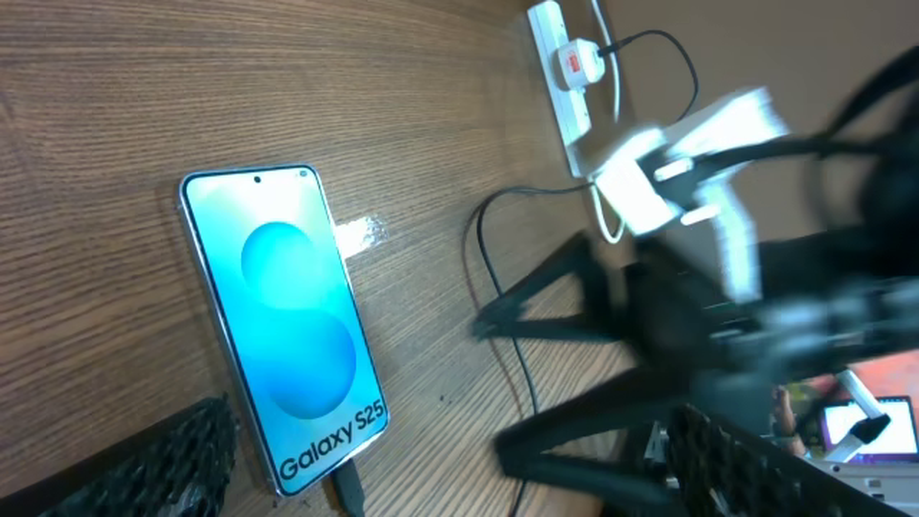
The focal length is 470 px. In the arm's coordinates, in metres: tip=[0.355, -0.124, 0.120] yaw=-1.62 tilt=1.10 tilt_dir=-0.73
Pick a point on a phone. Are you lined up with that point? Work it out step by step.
Phone: pixel (256, 208)
Spot straight below the gripper: (178, 412)
Offset right in the image ≈ 0.014 m
Offset up in the image ≈ 0.088 m
Image right, in the arm's axes = (cos(yaw), sin(yaw)) = (cos(-1.62), sin(-1.62)) = (-0.049, -0.999)
Image up, in the arm's axes = (-sin(yaw), cos(yaw)) = (0.999, -0.049)
Move = offset right × image right + offset up × image up = 0.014 × (-0.049, -0.999) + 0.088 × (0.999, -0.049) = (0.087, -0.018) m
Target = tip + move = (0.355, -0.124) + (0.087, -0.018) = (0.442, -0.142) m
Distance to move = √(0.087² + (-0.018)²) = 0.089 m
Lined up (within 0.02 m)? 0.089 ≥ 0.02, so no
